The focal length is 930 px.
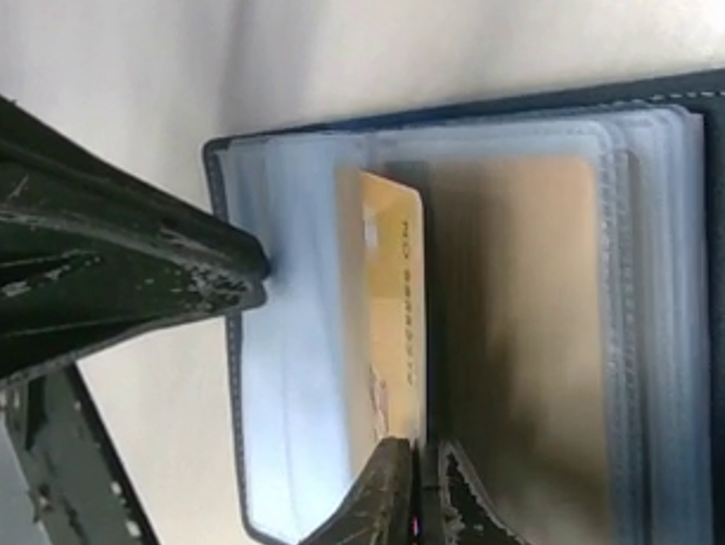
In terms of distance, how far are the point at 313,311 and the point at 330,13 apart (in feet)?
0.20

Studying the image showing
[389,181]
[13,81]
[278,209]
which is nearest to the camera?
[389,181]

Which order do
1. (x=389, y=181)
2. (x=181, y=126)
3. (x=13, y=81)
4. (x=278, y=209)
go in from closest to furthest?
(x=389, y=181)
(x=278, y=209)
(x=181, y=126)
(x=13, y=81)

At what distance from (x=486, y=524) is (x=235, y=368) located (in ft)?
0.47

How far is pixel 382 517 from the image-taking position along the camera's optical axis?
0.10m

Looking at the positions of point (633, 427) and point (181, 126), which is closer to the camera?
point (633, 427)

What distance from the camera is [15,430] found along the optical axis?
0.48 m

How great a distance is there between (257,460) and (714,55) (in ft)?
0.52

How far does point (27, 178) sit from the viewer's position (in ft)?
0.63

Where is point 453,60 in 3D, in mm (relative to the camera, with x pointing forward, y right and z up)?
(157, 15, 35)

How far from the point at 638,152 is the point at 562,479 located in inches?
1.99

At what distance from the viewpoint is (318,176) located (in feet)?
0.61

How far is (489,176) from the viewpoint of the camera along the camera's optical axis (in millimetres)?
139

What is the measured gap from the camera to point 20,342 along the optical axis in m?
0.22

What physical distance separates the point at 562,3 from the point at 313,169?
6.9cm

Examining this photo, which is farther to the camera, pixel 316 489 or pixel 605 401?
pixel 316 489

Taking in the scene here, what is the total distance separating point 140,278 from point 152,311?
0.034ft

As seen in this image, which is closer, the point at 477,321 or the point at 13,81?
the point at 477,321

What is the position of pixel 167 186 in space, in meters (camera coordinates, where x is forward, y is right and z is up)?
(0.273, -0.055, 0.024)

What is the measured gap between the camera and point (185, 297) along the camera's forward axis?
213mm

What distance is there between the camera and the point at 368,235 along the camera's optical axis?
6.22 inches

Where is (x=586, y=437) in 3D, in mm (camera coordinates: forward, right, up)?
(130, 32, -24)

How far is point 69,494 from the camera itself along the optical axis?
42.5 centimetres
